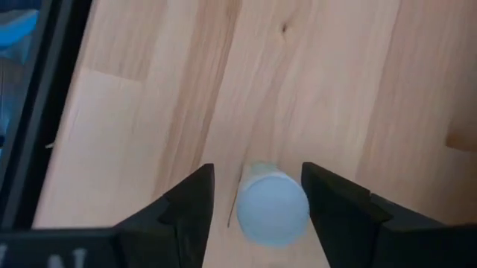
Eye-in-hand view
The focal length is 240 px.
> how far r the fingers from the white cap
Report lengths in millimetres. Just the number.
24
